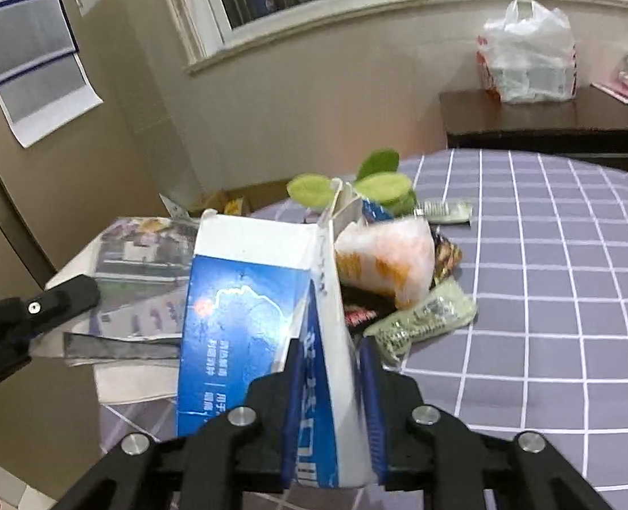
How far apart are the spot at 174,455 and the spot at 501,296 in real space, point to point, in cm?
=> Roughly 23.4cm.
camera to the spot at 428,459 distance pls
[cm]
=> Roughly 6.5cm.
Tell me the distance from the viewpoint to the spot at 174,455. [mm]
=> Roughly 68mm.
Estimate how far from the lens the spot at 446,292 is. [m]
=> Roughly 0.235m.
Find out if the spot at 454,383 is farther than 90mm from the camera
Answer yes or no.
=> Yes.
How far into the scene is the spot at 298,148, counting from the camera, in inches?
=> Roughly 48.0in.
